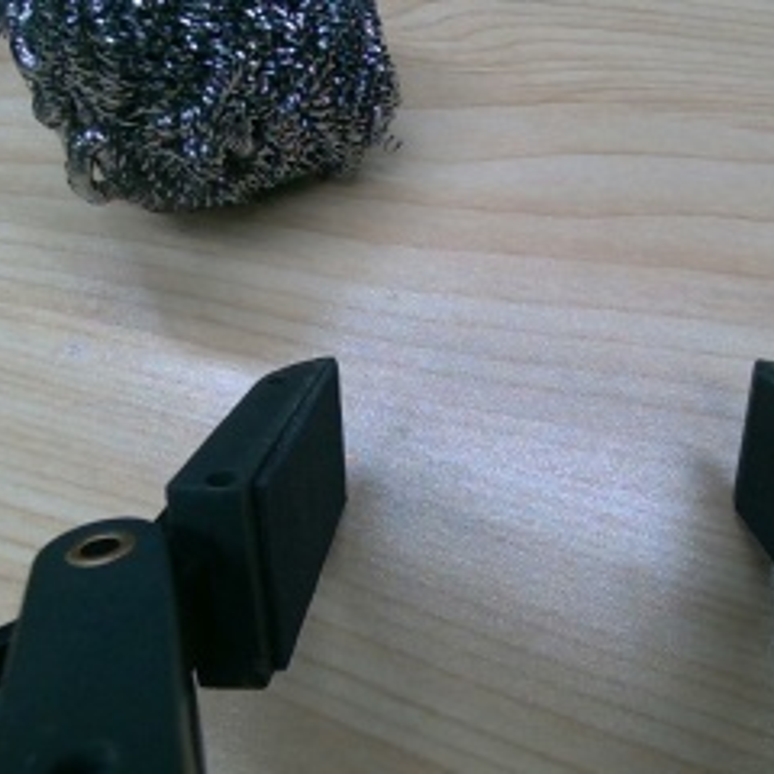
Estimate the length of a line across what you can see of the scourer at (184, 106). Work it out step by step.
Actual span: about 5.6 cm
Endpoints: (33, 106), (395, 106)
Span in the image = 395 - 33 = 362 px
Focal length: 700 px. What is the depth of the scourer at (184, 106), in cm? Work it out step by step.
Distance from the camera = focal length * actual span / span in the image = 700 * 5.6 / 362 = 10.8 cm
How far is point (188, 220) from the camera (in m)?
0.134
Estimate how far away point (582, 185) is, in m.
0.140
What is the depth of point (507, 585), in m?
0.102
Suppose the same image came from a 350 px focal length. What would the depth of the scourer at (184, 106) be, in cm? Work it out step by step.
Distance from the camera = focal length * actual span / span in the image = 350 * 5.6 / 362 = 5.4 cm
